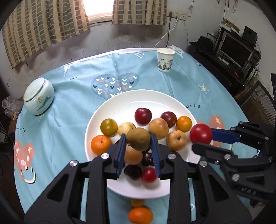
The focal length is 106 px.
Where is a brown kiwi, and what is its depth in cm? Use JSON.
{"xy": [139, 138], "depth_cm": 10.8}
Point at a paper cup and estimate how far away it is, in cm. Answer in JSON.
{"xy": [165, 59], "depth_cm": 34.8}
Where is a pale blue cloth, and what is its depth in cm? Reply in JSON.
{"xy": [72, 96], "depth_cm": 29.9}
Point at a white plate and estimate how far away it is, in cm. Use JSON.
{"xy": [131, 101], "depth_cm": 27.5}
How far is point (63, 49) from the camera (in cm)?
65.2
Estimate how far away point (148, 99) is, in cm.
28.0
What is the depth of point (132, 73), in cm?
37.0
